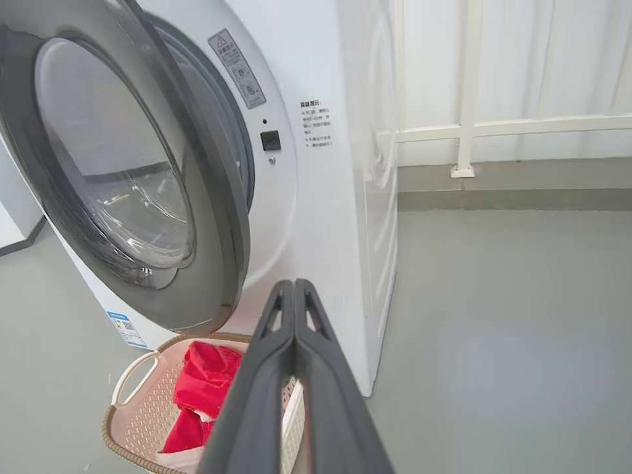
Query: Is the spot at [440, 343] less than 310 mm from the camera? (Y/N)
Result: N
Query: How far away from the viewer does the spot at [588, 220] sit? Answer in a sentence.
Result: The estimated depth of the spot at [588, 220] from the camera is 964 mm.
Query: What distance separates the spot at [131, 402] from the camera? Answer in a sentence.
Result: Seen from the camera, the spot at [131, 402] lies at a depth of 487 mm.
Query: Between the spot at [124, 185] and the spot at [508, 97], what's closest to the camera? Answer in a sentence.
Result: Of the spot at [124, 185] and the spot at [508, 97], the lower depth value goes to the spot at [124, 185].
Query: For this image, determine the depth of the spot at [4, 205]. Answer in a sentence.
Result: The distance from the camera to the spot at [4, 205] is 1093 mm.
